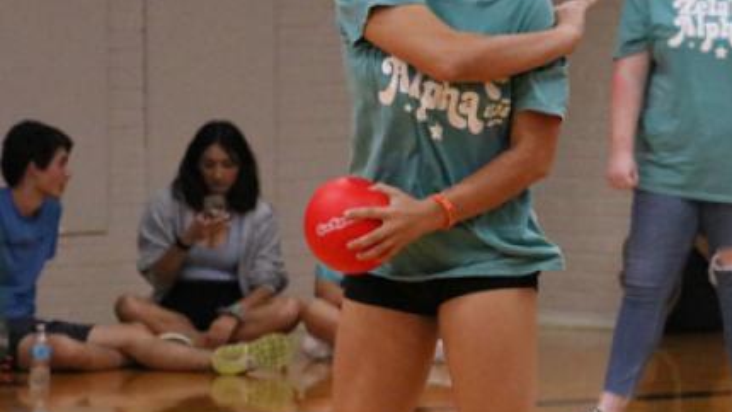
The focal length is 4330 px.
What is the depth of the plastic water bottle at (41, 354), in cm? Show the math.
Edges: (44, 324), (38, 393)
Physical size: about 27.0 cm
Size in the image = sqrt((44 - 38)^2 + (393 - 324)^2) = 69 px
Depth = focal length * physical size / size in the image = 4330 * 27.0 / 69 = 1694.3 cm
